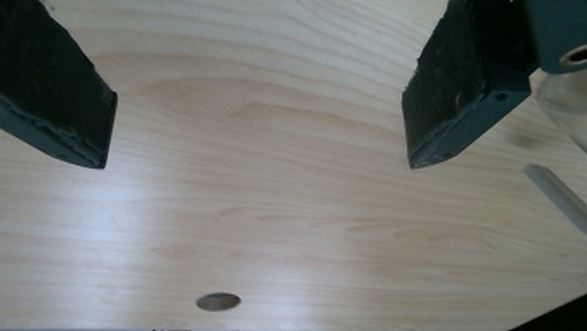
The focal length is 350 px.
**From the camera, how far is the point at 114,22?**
Roughly 16 centimetres.

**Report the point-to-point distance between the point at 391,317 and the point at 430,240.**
approx 20 centimetres

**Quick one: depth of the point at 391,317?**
The camera is 50 centimetres from the point at 391,317.

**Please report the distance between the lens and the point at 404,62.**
Maybe 20 centimetres.

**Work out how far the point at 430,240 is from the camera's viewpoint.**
The point at 430,240 sits about 35 centimetres away.

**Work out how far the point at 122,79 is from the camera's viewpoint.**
It's roughly 18 centimetres from the lens.

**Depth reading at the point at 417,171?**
The point at 417,171 sits about 27 centimetres away.

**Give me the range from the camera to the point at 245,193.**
26 centimetres from the camera.

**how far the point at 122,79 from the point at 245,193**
roughly 11 centimetres

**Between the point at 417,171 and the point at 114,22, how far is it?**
About 22 centimetres apart.

